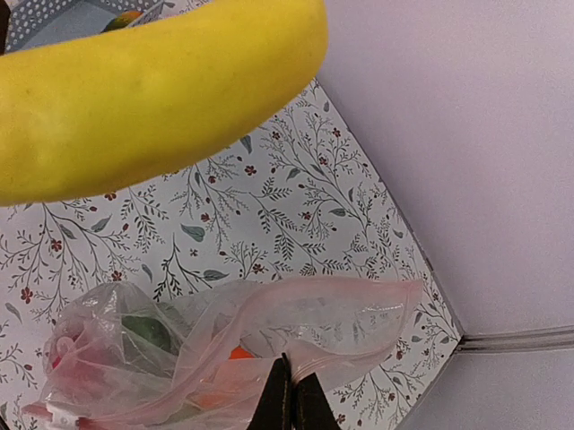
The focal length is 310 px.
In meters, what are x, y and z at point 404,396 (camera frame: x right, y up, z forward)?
(0.200, -0.317, 0.436)

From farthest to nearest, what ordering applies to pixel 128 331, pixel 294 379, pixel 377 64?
pixel 377 64, pixel 128 331, pixel 294 379

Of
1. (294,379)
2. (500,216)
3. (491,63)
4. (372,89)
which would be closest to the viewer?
(294,379)

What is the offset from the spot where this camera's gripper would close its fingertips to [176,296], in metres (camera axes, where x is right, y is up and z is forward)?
(-0.137, -0.049, 0.250)

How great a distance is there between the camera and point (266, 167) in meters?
0.452

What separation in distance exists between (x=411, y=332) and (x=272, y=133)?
0.416 metres

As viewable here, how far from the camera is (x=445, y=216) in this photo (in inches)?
19.57

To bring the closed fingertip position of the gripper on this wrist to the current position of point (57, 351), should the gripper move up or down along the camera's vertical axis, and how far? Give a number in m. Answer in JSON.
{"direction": "down", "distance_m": 0.102}

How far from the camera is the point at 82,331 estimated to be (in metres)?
0.273

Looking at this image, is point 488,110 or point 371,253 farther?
point 371,253

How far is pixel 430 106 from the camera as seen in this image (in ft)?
1.417

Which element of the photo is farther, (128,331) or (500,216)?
(500,216)

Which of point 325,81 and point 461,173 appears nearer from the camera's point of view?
point 461,173

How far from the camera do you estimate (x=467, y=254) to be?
1.608 ft

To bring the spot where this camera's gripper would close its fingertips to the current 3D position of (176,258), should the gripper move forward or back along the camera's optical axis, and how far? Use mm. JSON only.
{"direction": "forward", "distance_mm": 265}

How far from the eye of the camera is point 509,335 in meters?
0.464

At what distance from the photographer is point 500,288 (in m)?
0.458

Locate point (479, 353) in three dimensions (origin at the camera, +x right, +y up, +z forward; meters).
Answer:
(0.400, -0.294, 0.507)

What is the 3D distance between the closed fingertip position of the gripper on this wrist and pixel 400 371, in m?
0.456

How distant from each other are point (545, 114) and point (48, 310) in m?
0.677

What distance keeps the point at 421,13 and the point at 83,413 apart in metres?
0.670

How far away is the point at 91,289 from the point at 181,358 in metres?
0.134

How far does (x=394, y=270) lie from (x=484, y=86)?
1.098 ft

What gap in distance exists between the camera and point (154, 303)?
32.7cm

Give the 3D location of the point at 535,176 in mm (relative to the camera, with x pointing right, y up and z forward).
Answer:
(363, 54, 344)

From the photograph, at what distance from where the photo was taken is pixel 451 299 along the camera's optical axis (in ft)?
1.826

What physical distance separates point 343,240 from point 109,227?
337 mm
